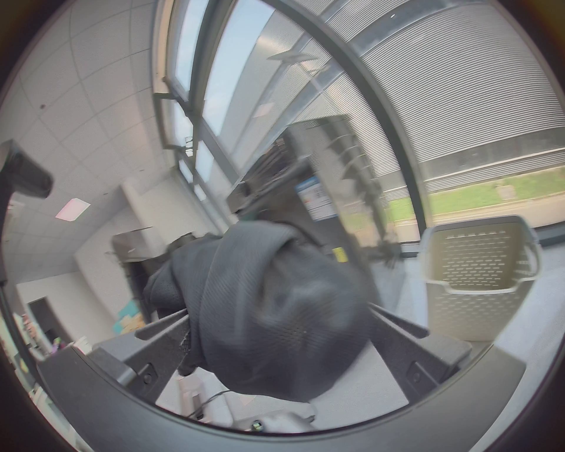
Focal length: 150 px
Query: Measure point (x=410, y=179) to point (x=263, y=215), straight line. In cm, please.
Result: about 59.3 centimeters
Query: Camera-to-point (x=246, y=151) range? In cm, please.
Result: about 134.4 centimeters
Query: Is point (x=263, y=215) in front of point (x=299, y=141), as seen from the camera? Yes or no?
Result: no
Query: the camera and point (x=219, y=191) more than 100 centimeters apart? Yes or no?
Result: yes
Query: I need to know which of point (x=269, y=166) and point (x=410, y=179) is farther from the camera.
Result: point (x=410, y=179)
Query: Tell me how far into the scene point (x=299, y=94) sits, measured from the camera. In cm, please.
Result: about 70.4 centimeters
